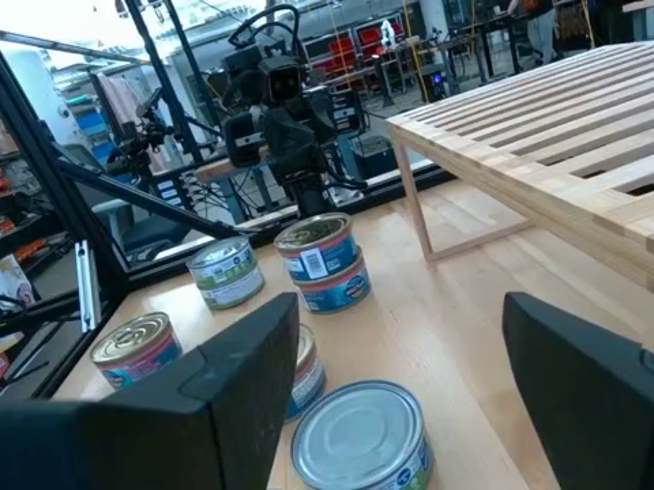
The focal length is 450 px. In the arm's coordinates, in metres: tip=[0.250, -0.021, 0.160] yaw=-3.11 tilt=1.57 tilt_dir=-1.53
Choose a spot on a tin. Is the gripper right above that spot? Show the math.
Tin: at (360, 441)
Going straight down, the gripper lands: below the picture
Error right in the picture ≈ -0.049 m
Error up in the picture ≈ 0.102 m
Picture right, in the arm's axes = (cos(yaw), sin(yaw)) = (cos(-3.11), sin(-3.11)) = (-1.000, -0.032)
Picture up, in the arm's axes = (-sin(yaw), cos(yaw)) = (0.032, -1.000)
Move = error right × picture right + error up × picture up = -0.049 × (-1.000, -0.032) + 0.102 × (0.032, -1.000) = (0.052, -0.100) m
Target = tip + move = (0.250, -0.021) + (0.052, -0.100) = (0.302, -0.121) m
Distance to move = √(0.052² + (-0.100)²) = 0.113 m
Lined up (within 0.02 m)? 0.113 ≥ 0.02, so no
